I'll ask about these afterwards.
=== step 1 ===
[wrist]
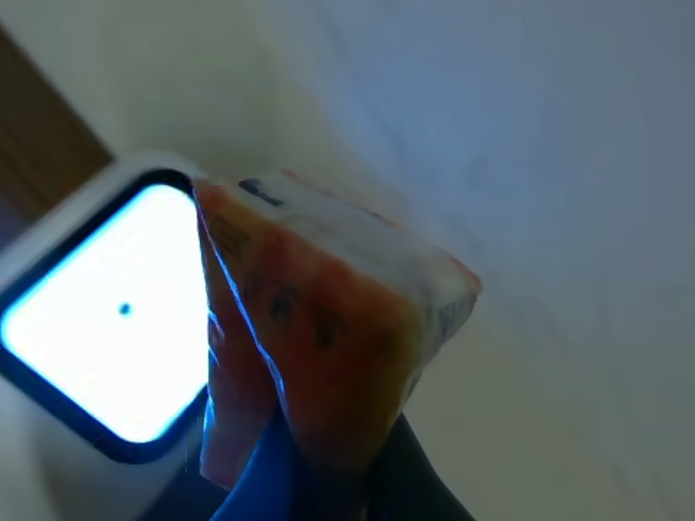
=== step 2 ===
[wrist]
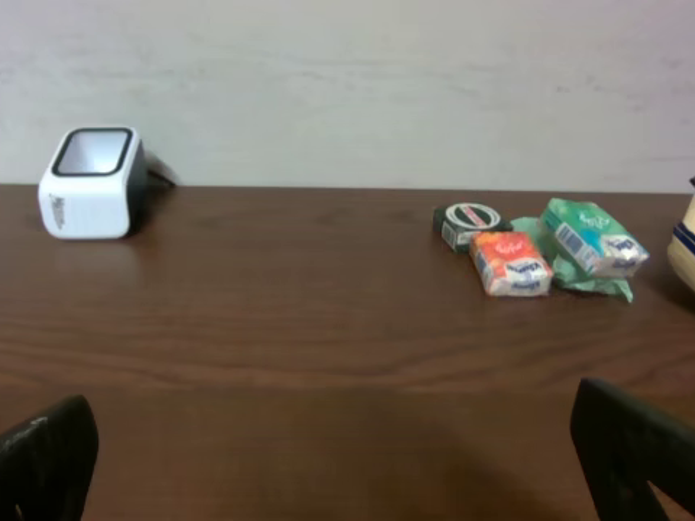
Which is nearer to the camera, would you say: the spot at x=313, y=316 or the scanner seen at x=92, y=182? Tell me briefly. The spot at x=313, y=316 is the nearer one.
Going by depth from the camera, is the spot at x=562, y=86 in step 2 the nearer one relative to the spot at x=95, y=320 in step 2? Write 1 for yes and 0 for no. 0
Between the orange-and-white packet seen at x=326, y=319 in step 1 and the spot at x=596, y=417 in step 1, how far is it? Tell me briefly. My estimate is 9.3 inches.
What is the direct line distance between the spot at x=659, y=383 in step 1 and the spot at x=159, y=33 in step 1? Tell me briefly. About 10.9 inches apart.
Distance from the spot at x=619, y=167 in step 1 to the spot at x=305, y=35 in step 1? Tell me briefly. Looks like 5.0 inches.
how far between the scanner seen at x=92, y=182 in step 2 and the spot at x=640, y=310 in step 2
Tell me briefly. It comes to 20.7 inches.
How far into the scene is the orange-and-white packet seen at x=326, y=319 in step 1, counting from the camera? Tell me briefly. It's roughly 2.7 inches from the lens.
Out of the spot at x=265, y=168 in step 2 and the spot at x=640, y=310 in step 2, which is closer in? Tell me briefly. It's the spot at x=640, y=310 in step 2.
